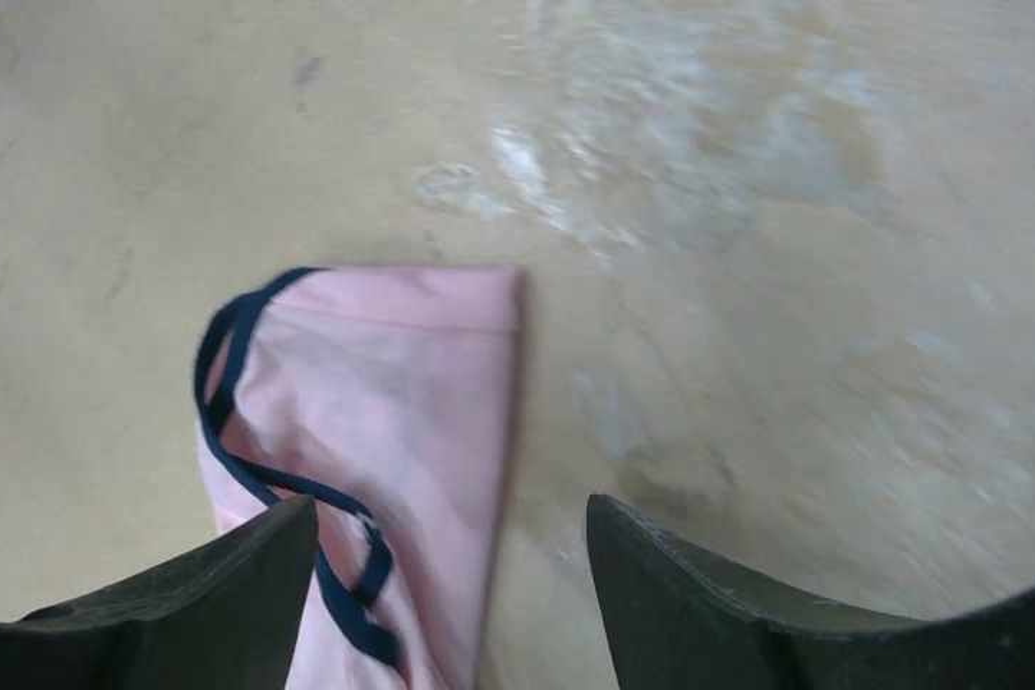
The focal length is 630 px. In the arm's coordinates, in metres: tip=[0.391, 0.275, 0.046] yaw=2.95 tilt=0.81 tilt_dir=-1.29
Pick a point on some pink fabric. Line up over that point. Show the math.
Pink fabric: pixel (375, 387)
Going straight down, the gripper lands at: (499, 475)
Gap right in the picture ≈ -0.038 m
Gap up in the picture ≈ 0.024 m
Picture right, in the arm's axes = (cos(yaw), sin(yaw)) = (cos(2.95), sin(2.95)) = (-0.982, 0.190)
Picture up, in the arm's axes = (-sin(yaw), cos(yaw)) = (-0.190, -0.982)
Move = gap right × picture right + gap up × picture up = -0.038 × (-0.982, 0.190) + 0.024 × (-0.190, -0.982) = (0.033, -0.031) m
Target = tip + move = (0.391, 0.275) + (0.033, -0.031) = (0.424, 0.244) m
Length of the move = √(0.033² + (-0.031)²) = 0.045 m
Lined up to begin with (within 0.02 m)? 0.045 ≥ 0.02, so no
